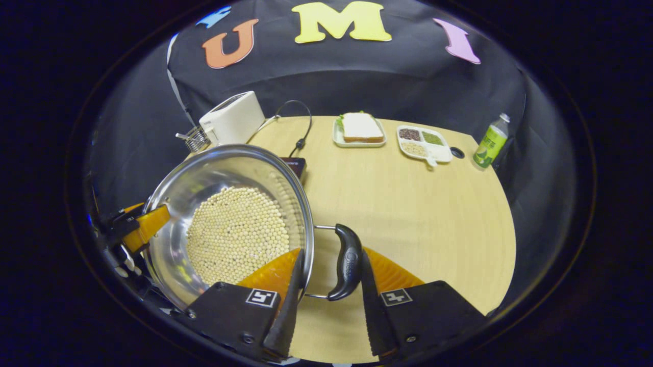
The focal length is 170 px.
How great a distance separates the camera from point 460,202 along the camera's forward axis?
0.28m

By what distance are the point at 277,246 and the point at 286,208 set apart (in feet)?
0.18

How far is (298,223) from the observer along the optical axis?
6.49 inches

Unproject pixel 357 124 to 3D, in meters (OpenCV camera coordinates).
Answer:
(0.084, -0.206, 0.434)

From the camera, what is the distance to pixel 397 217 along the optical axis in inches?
11.34

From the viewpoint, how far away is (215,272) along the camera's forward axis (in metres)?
0.16

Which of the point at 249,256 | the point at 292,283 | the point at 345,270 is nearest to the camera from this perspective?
the point at 292,283

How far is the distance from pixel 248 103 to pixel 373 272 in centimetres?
61.4

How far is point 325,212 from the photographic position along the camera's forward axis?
0.31m

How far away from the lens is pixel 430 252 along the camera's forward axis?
0.758 feet

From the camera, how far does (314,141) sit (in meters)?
0.46

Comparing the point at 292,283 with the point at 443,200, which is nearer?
the point at 292,283

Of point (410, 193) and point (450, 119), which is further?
point (450, 119)

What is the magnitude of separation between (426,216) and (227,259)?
0.35m

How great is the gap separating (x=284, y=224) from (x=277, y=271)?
10.7 centimetres

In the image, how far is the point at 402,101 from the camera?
0.53 meters

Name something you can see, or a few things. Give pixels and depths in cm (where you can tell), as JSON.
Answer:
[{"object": "sandwich", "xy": [359, 130], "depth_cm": 41.5}, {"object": "pot", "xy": [204, 168], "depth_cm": 20.2}, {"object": "green bottle", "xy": [488, 142]}, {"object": "wooden table", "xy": [408, 204], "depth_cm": 30.3}]

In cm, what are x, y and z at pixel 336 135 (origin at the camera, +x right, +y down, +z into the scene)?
(2.6, -17.0, 45.3)
